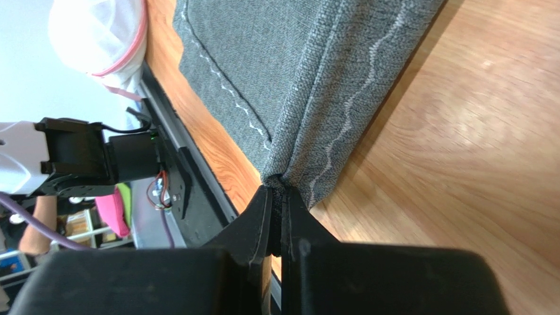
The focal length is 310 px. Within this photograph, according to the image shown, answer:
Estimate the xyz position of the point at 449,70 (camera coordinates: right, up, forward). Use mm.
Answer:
(60, 31, 107)

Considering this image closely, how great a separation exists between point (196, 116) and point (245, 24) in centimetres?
13.8

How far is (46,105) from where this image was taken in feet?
1.811

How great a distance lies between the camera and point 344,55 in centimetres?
11.7

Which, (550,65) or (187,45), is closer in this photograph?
(550,65)

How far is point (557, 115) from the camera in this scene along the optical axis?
8.6 centimetres

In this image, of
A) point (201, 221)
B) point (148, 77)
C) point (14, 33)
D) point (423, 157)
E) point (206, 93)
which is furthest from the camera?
point (14, 33)

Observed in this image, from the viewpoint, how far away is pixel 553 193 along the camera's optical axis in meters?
0.089

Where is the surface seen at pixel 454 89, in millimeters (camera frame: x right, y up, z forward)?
(61, 24, 107)

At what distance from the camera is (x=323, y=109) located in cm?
12.8

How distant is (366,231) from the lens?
15.1cm

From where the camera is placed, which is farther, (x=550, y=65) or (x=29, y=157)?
(x=29, y=157)

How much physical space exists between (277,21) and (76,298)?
0.570 ft

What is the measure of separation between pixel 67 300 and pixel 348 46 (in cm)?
11.3

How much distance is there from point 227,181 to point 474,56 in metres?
0.219

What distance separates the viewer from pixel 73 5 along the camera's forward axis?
1.311ft

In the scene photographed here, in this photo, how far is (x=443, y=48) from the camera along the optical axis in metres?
0.108
